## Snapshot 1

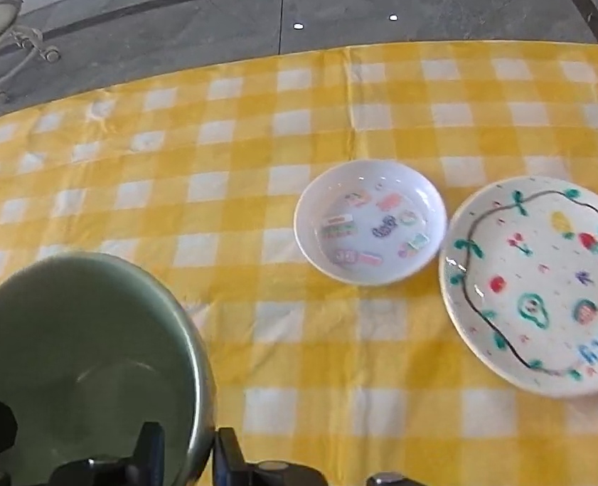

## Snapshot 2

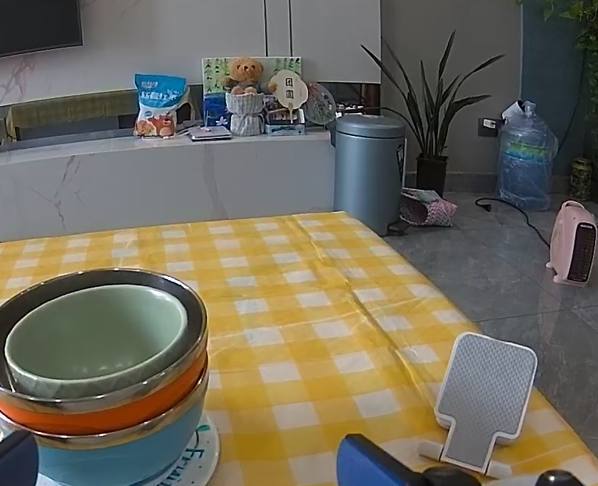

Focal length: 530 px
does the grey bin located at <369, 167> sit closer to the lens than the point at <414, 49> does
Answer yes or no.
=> Yes
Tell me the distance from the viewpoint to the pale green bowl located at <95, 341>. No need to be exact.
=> 289 millimetres
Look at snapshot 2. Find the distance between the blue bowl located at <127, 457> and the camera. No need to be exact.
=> 235 millimetres
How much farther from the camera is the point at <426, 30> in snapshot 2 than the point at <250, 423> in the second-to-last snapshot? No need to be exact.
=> 1873 millimetres
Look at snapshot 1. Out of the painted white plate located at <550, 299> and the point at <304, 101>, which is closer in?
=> The painted white plate located at <550, 299>
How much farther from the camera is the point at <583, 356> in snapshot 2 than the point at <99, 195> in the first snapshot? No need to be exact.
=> 792 millimetres
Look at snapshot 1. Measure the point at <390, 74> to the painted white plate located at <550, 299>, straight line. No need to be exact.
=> 227 millimetres
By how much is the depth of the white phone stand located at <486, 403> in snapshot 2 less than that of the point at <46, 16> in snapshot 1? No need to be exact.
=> 1181 millimetres
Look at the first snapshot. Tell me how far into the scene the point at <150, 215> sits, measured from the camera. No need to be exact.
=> 391 millimetres
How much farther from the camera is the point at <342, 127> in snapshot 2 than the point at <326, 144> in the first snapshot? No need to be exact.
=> 1414 millimetres
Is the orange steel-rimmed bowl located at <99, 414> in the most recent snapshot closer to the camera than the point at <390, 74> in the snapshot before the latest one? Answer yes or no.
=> Yes
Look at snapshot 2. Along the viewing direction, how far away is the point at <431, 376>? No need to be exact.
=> 426 millimetres
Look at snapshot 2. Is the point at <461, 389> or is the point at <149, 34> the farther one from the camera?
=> The point at <149, 34>
